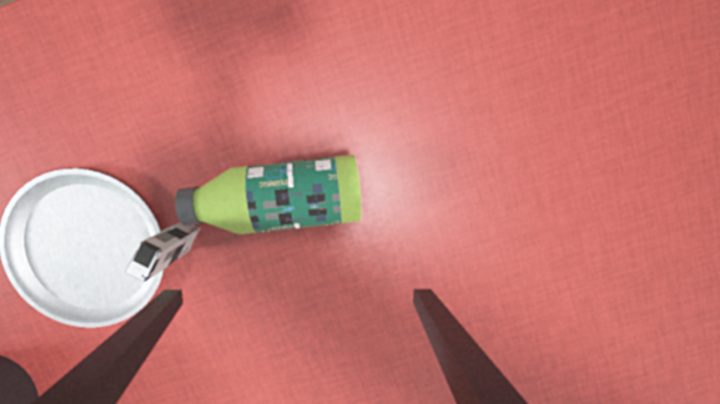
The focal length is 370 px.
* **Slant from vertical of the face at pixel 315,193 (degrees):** 86 deg
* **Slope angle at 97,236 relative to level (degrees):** 0 deg
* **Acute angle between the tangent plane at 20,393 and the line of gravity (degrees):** 1 deg
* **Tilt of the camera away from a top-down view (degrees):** 9 deg
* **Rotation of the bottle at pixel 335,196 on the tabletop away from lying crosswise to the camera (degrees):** 5 deg
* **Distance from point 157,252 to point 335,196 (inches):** 5 inches
